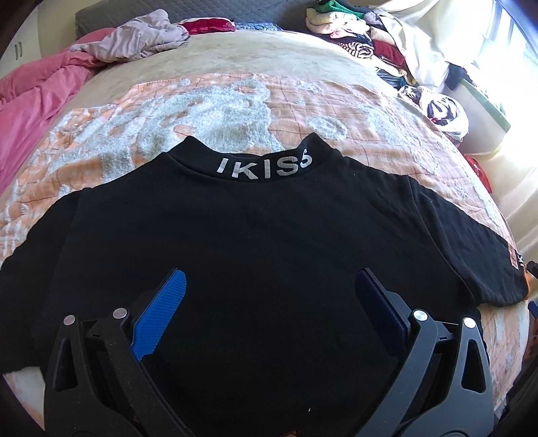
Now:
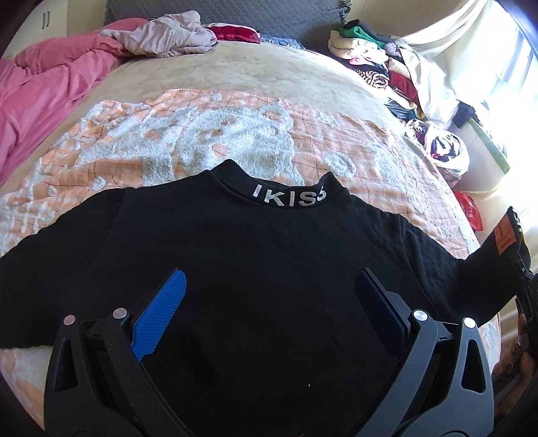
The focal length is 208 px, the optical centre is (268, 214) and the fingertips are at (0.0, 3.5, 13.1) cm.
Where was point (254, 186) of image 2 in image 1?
[218, 160]
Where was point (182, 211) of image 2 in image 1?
[136, 203]
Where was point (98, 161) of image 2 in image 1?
[60, 168]
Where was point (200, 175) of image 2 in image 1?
[156, 159]
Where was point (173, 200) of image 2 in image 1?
[128, 193]
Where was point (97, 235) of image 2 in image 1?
[56, 244]
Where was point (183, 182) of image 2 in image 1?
[138, 170]
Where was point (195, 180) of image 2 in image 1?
[150, 165]
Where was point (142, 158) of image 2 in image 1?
[100, 155]
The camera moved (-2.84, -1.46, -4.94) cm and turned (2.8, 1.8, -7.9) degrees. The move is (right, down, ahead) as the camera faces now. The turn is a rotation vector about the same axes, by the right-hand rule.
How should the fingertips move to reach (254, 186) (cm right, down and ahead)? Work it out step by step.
In image 1: (218, 160)
Lens distortion: small
With the camera's turn undone = (218, 160) rotated by (-2.8, -1.8, 7.9) degrees = (219, 164)
Disparity in x = 219 - 254 = -35 px
Pixels from centre = 219 - 268 = -49 px
Depth = (focal length * move right - pixels from centre * move ahead) / disparity = (208 * (-2.84) - (-49) * (-4.94)) / (-35) = (-590.72 - 242.06) / (-35) = -832.78 / (-35) = 23.8 cm
Right of the camera = (x - centre x) * depth / focal length = (254 - 268) * 23.8 / 208 = -1.6 cm
Down from the camera = (y - centre y) * depth / focal length = (186 - 214) * 23.8 / 208 = -3.2 cm
From the fingertips = (right, down, depth) - fingertips = (-1.6, -3.2, 23.8) - (0.0, 3.5, 13.1) = (-1.6, -6.7, 10.7) cm
Would closing now pinch that exact spot? no
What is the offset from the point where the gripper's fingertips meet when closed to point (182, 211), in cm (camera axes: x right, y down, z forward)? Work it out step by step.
In image 1: (136, 203)
Lens distortion: too large to triangulate
Estimated depth ~ 19.5 cm
Right of the camera ~ -8.6 cm
Down from the camera ~ -0.2 cm
From the fingertips = (right, down, depth) - fingertips = (-8.6, -0.2, 19.5) - (0.0, 3.5, 13.1) = (-8.6, -3.7, 6.4) cm
Would closing now pinch that exact spot? no
